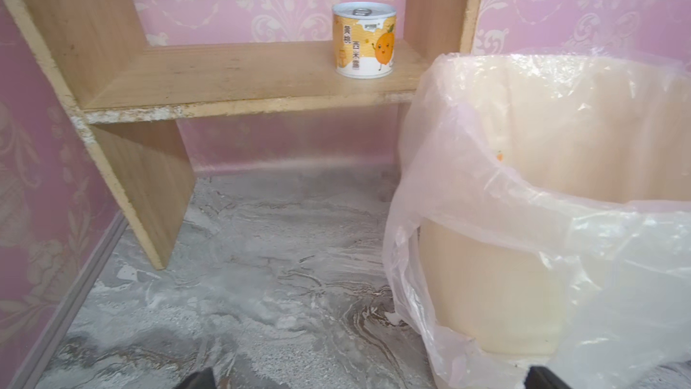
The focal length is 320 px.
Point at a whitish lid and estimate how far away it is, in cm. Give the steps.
Position in the image: (359, 10)
Edges: (332, 9), (396, 11)
Size in the image = √((396 - 332)² + (11 - 9)²) = 64 px
Real size ≈ 7.0 cm
Distance from the camera = focal length · real size / size in the image = 320 · 7.0 / 64 = 35.0 cm
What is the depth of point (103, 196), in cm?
54.6
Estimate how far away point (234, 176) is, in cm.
59.5
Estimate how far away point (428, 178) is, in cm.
18.1
